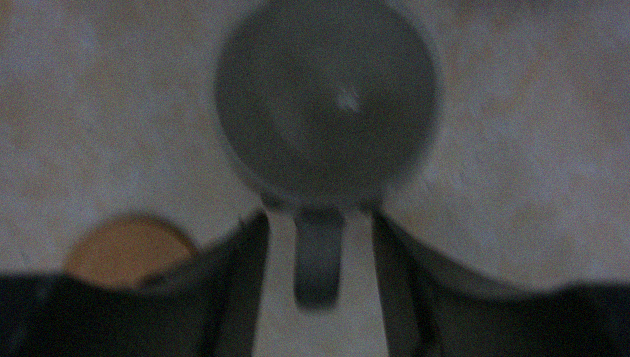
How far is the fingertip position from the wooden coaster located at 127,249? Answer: 0.129 meters
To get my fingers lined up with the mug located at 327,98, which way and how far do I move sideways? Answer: right: 0.004 meters
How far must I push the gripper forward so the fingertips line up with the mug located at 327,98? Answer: 0.060 meters
